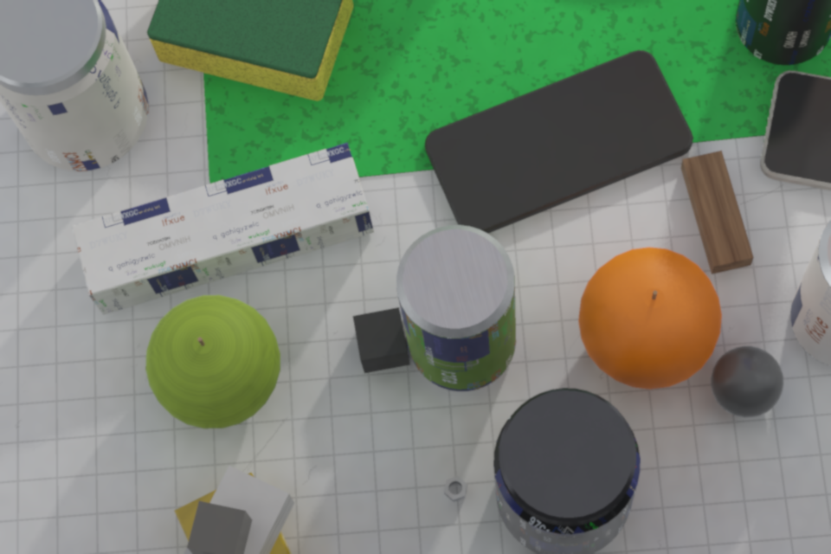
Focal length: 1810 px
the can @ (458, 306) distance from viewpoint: 998mm
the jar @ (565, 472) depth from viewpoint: 982mm
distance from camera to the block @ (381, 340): 1092mm
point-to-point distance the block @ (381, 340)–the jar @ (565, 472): 164mm
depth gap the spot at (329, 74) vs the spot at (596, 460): 192mm
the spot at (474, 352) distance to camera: 1029mm
